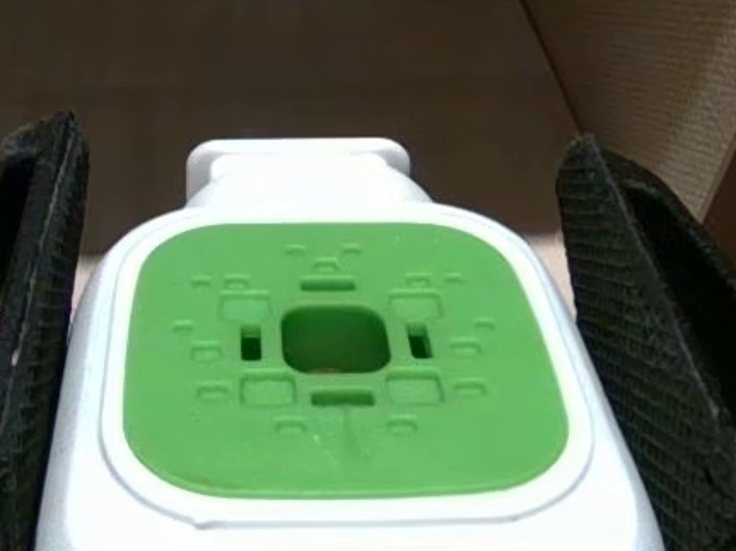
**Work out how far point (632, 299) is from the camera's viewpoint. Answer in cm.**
About 11 cm.

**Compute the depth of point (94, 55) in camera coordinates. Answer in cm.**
Close to 29 cm.

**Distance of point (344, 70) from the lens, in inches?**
I'd estimate 11 in.

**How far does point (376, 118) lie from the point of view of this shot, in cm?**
About 28 cm from the camera.

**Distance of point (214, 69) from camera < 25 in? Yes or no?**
yes

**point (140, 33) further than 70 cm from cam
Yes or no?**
no

